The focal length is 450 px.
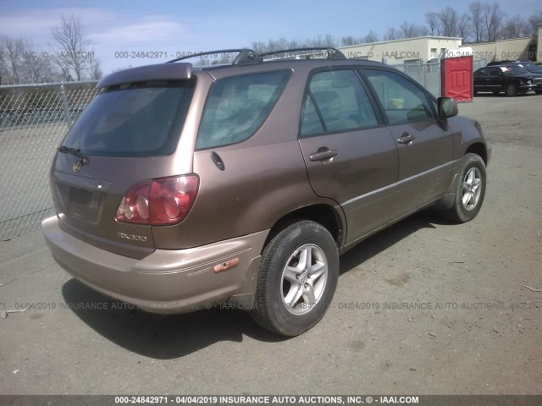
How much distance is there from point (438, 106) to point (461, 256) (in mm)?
1486

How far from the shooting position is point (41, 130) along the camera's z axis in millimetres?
6016

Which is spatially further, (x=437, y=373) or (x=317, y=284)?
(x=317, y=284)

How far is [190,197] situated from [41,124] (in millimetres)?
4422

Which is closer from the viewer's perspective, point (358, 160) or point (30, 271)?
point (358, 160)

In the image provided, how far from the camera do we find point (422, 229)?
16.1ft

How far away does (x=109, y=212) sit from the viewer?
2.62 metres

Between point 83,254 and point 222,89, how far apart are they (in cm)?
136

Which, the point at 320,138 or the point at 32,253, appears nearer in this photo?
the point at 320,138

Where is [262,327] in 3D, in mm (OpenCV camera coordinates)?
(-63, 889, 3174)

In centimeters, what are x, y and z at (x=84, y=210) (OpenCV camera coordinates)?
(-120, 5, 286)

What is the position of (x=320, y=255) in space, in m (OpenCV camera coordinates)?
(0.35, 0.37, 3.17)

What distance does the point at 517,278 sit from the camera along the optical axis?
3668 millimetres

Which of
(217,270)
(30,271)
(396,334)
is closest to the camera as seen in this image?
(217,270)

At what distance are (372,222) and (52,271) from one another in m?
3.09

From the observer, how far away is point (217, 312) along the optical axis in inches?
137

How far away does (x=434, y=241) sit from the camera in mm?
4551

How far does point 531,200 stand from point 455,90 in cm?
1327

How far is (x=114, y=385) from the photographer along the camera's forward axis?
106 inches

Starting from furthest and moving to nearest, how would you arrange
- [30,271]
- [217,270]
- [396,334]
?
[30,271] → [396,334] → [217,270]

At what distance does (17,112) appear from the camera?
573cm

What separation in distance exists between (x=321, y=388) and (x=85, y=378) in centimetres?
145

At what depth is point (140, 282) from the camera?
248 cm
